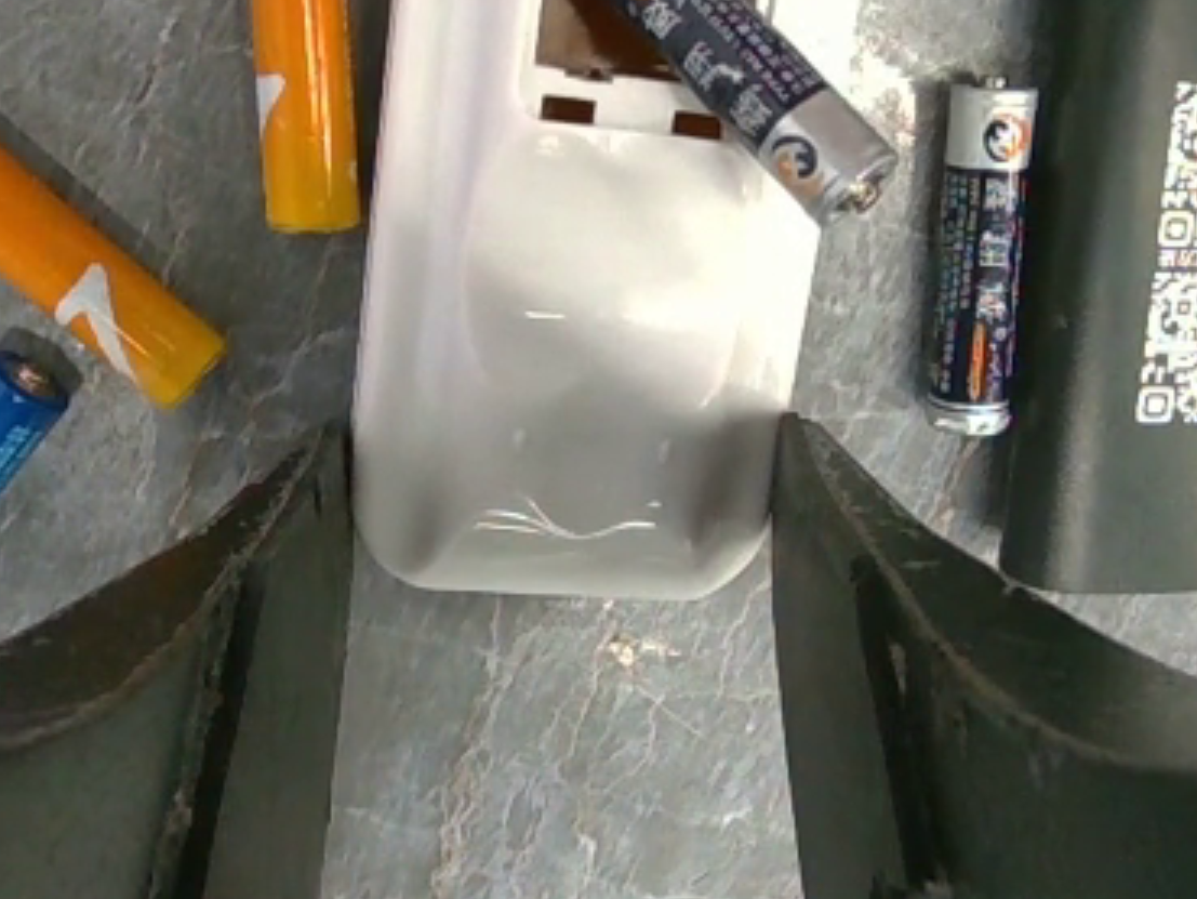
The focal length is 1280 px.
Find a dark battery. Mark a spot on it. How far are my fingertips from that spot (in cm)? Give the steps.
Where the fingertips would meet: at (564, 462), depth: about 14.9 cm
Dark battery: at (971, 342), depth: about 15.2 cm
Forward = object depth - fingertip depth = 15.2 - 14.9 = 0.3 cm
Right of the fingertips: about 4.9 cm
Down from the fingertips: about -1.4 cm
Total distance = sqrt(forward^2 + right^2 + down^2) = sqrt(0.3^2 + 4.9^2 + (-1.4)^2) = 5.1 cm
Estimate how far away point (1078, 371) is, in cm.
15.0
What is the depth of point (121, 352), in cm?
13.6
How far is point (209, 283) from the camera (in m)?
0.146
